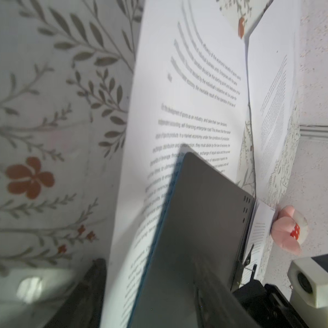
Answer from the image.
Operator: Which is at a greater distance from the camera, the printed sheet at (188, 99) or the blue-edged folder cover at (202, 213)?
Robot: the blue-edged folder cover
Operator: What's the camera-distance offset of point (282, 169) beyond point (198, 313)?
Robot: approximately 45.1 cm
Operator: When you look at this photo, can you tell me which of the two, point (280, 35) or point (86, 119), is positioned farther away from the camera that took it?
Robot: point (280, 35)
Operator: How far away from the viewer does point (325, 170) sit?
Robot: approximately 73.7 cm
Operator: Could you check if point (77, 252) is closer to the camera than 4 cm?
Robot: no
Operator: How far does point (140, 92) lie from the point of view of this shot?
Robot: approximately 9.1 cm
